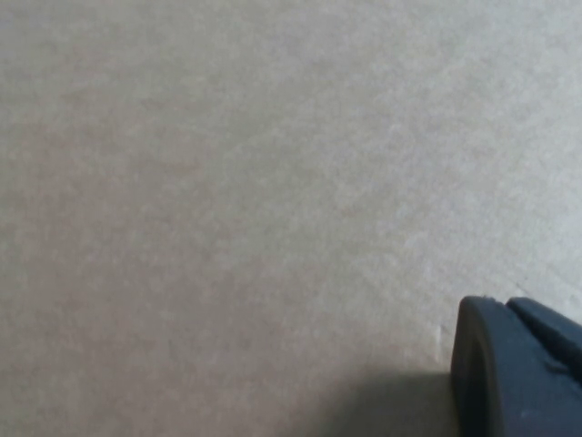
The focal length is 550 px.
Q1. Any idea how far the point at 456,306 is from the point at 541,417? Give it in m. Number only.
A1. 0.050

Q2. Any idea how far the point at 546,350 is from the point at 500,422? Give it in m. Number only.
A2. 0.027

Q3. Any idea how far the point at 526,404 is from the point at 536,343? Give it in m. Number only.
A3. 0.021

